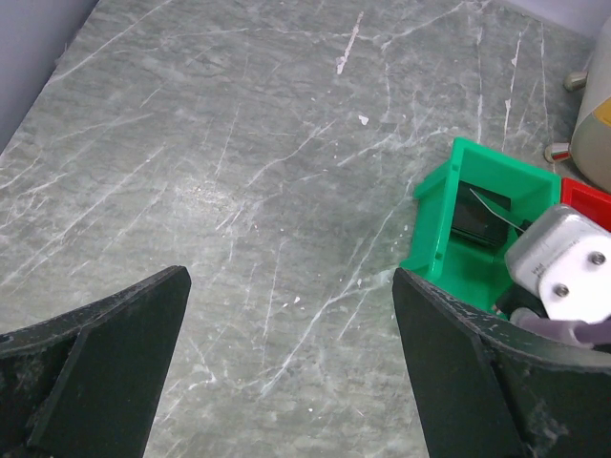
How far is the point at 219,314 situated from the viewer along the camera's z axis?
35.2cm

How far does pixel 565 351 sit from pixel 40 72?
0.49 m

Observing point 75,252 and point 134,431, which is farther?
point 75,252

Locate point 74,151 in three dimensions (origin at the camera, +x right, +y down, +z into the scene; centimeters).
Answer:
(-22.6, -7.9, 36.5)

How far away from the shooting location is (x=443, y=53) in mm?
487

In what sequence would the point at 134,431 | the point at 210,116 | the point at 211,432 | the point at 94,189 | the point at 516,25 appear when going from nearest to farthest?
1. the point at 134,431
2. the point at 211,432
3. the point at 94,189
4. the point at 210,116
5. the point at 516,25

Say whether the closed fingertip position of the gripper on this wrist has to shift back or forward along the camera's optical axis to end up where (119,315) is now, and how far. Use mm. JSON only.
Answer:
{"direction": "back", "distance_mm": 55}

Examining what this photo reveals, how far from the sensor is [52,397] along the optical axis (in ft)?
0.23

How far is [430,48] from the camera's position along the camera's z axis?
0.48 m

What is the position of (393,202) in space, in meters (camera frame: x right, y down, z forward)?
(0.099, -0.032, 0.417)

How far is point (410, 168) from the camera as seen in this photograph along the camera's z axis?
17.05 inches

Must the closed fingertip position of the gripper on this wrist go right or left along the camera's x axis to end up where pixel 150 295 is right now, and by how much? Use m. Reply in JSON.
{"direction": "left", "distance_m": 0.048}

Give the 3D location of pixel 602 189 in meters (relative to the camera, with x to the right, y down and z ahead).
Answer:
(0.377, -0.053, 0.467)

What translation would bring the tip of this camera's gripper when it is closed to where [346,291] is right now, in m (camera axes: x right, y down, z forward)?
(0.041, 0.042, 0.232)

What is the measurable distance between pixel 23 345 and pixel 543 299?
192mm

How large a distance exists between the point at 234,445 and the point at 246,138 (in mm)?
298

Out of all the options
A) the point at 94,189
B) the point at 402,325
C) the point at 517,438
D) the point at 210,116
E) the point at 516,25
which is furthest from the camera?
the point at 516,25

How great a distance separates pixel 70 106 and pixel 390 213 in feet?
1.15

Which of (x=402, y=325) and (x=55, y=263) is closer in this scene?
(x=402, y=325)

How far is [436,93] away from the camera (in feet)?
1.53

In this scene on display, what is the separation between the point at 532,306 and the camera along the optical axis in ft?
0.58

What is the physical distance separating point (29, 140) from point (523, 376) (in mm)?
440

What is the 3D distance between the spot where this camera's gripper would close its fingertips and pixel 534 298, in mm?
111

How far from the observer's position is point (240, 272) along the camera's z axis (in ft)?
1.20

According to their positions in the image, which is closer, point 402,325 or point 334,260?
point 402,325

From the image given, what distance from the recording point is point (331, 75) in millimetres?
444

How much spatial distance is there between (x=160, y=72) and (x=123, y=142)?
92 millimetres
